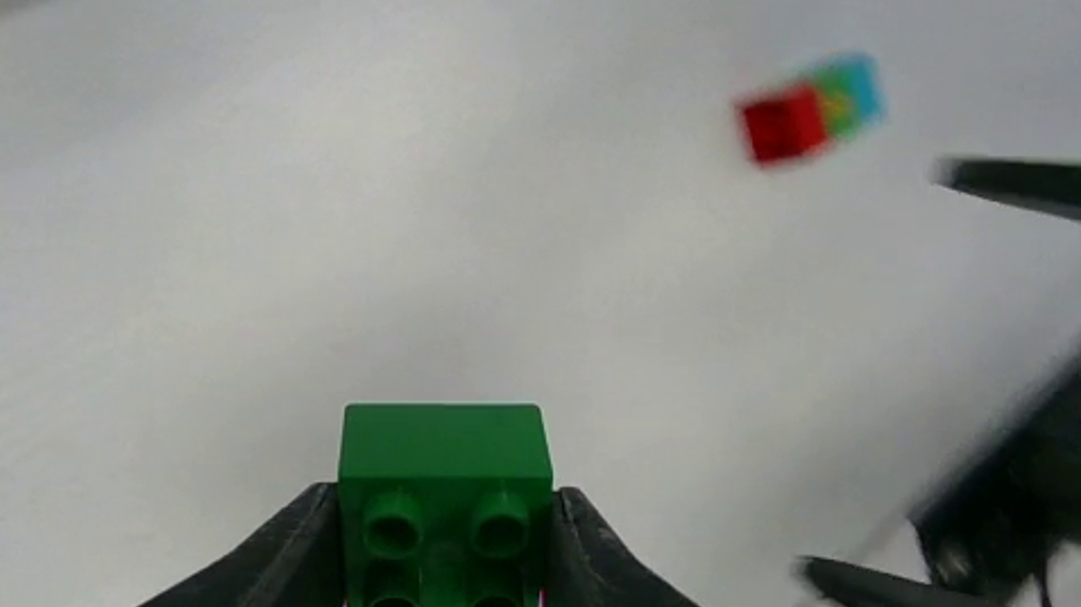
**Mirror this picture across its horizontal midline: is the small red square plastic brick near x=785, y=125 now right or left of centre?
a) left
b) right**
b

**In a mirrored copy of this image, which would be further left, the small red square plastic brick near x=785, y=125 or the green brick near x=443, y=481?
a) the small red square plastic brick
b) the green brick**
a

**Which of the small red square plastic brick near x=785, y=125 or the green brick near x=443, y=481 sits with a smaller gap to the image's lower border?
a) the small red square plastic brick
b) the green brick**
b

